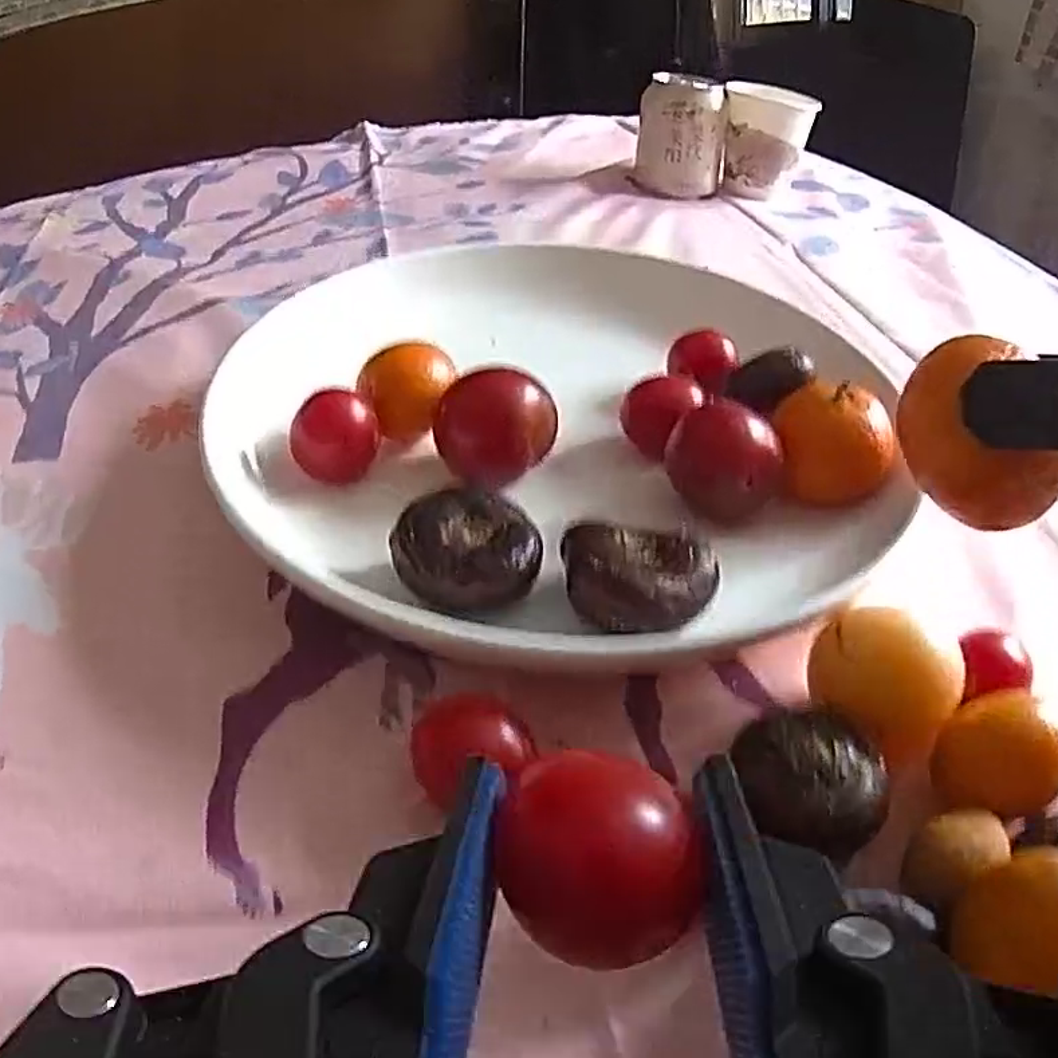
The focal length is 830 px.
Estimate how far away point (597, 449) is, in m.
0.304
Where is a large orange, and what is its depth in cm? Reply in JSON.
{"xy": [990, 487], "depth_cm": 16.5}
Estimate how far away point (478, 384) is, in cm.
26.0
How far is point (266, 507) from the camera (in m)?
0.239
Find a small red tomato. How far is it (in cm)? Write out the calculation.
Location: (334, 437)
Endpoints: (334, 389), (334, 483)
Apparent span = 483 − 389 = 94 px
Real span ≈ 3.1 cm
Distance = focal length × real span / apparent span = 830 × 3.1 / 94 = 27.4 cm
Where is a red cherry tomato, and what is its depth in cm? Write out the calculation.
Location: (594, 844)
Endpoints: (504, 895), (690, 821)
Apparent span = √((690 − 504)² + (895 − 821)²) = 200 px
Real span ≈ 2.6 cm
Distance = focal length × real span / apparent span = 830 × 2.6 / 200 = 10.8 cm
